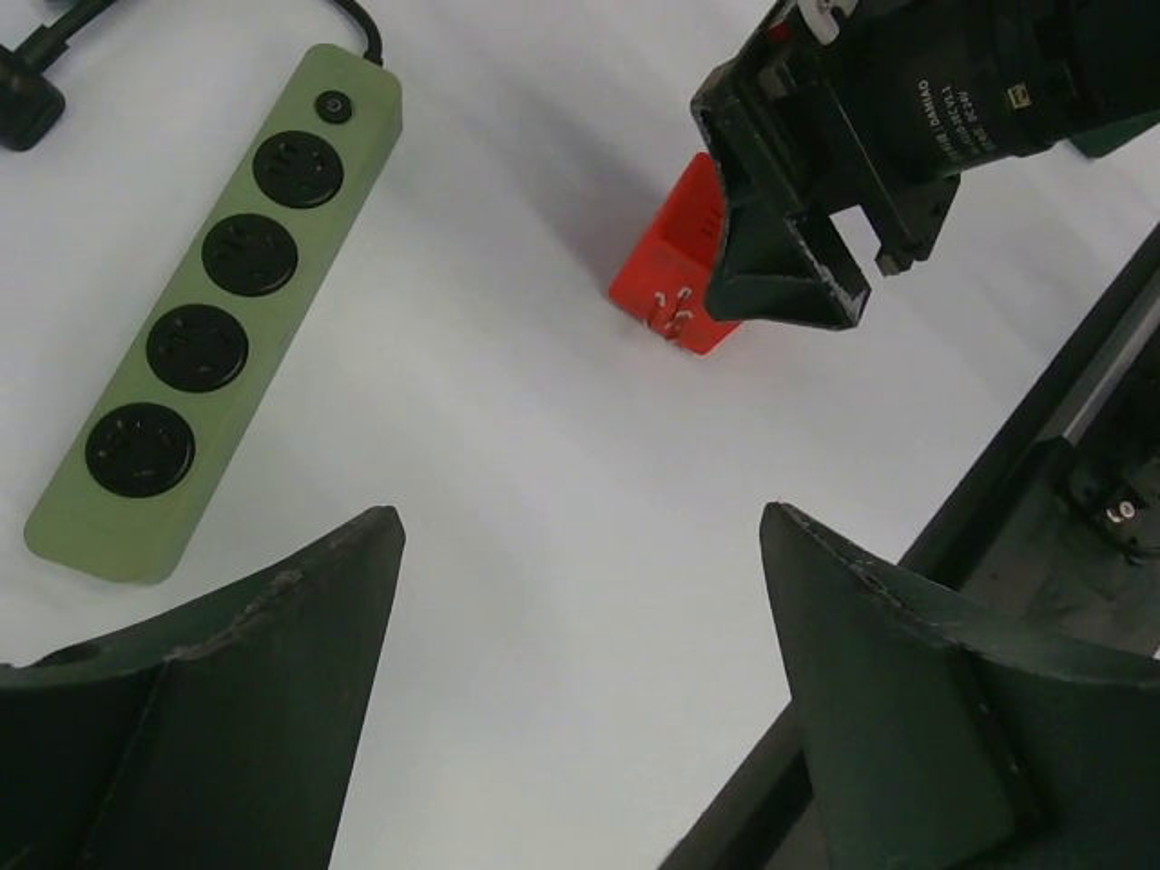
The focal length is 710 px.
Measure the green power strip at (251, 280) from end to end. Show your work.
Physical size ≈ 24.2 cm
Edge pixels: (85, 571), (374, 66)
Apparent size = √((374 - 85)² + (571 - 66)²) = 582 px
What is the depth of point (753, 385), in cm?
37.1
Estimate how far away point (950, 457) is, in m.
0.40
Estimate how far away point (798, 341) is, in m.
0.38
